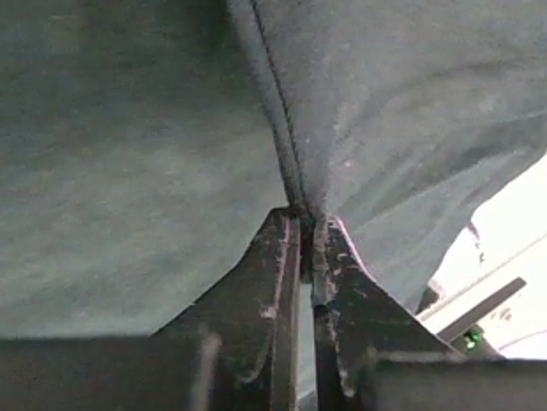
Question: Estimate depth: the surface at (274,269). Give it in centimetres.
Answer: 10.7 cm or so.

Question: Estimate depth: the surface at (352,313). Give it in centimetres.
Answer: 9.0 cm or so.

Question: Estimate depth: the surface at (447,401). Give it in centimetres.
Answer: 3.3 cm or so.

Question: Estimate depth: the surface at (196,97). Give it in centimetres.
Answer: 16.0 cm or so.

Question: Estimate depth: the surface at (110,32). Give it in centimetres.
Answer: 13.1 cm or so.

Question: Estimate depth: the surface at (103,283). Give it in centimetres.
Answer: 18.5 cm or so.

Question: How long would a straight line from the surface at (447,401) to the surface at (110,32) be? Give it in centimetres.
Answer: 11.3 cm

